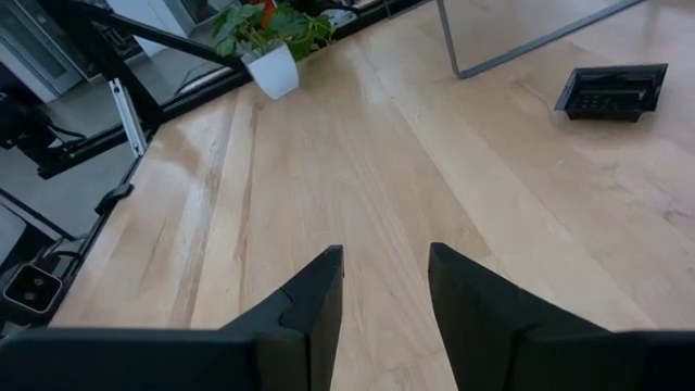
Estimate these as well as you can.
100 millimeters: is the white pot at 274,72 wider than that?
no

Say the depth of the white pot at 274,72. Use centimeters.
Depth: 53.1 centimeters.

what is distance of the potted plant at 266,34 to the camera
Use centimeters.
I'd estimate 50.9 centimeters.

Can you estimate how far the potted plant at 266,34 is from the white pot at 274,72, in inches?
Roughly 2.1 inches.

